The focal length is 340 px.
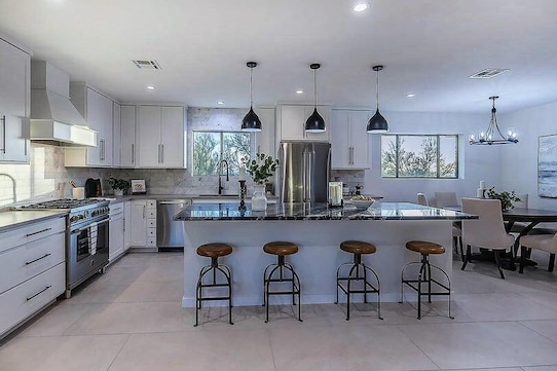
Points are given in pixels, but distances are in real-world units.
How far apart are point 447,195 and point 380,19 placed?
4.16 meters

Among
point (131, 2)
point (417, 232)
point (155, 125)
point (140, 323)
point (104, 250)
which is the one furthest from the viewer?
point (155, 125)

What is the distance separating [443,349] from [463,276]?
83.3 inches

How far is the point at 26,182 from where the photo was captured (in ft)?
12.5

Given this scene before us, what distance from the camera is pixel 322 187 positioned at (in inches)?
225

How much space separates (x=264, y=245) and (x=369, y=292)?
3.68 feet

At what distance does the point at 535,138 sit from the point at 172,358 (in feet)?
21.9

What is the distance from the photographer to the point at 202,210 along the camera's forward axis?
11.1ft

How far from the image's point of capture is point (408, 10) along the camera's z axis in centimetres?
253

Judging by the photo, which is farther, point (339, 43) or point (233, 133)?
point (233, 133)

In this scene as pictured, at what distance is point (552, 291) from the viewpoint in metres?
3.79

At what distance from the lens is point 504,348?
2536 mm

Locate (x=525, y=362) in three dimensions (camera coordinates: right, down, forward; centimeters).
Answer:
(172, 123, 236)

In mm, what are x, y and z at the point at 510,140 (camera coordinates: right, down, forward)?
(3295, -642, 4849)

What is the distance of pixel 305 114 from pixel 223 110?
1544 millimetres

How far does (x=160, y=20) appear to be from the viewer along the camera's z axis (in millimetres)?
2700

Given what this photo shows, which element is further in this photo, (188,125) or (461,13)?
(188,125)

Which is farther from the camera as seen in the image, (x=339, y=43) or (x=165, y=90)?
(x=165, y=90)

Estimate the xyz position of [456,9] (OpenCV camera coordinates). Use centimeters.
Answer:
(132, -130, 252)

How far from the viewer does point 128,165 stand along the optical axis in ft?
18.6

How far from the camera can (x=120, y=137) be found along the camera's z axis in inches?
222

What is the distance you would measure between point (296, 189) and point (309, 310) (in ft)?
8.85

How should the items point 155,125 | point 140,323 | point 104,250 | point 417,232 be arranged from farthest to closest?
point 155,125
point 104,250
point 417,232
point 140,323
